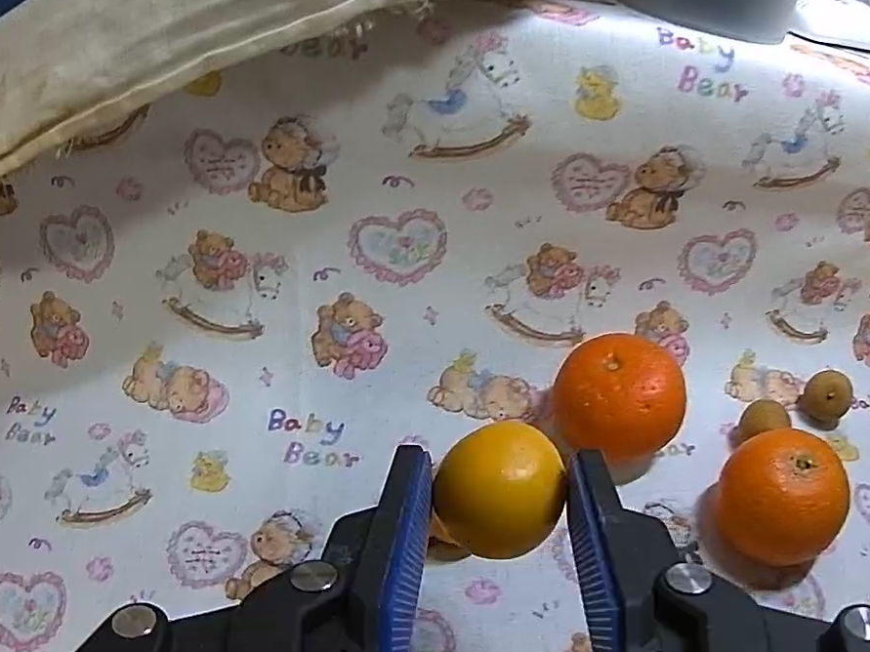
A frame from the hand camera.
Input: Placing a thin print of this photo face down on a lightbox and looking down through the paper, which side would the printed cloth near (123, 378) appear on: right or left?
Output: right
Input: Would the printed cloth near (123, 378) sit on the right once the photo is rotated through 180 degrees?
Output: yes
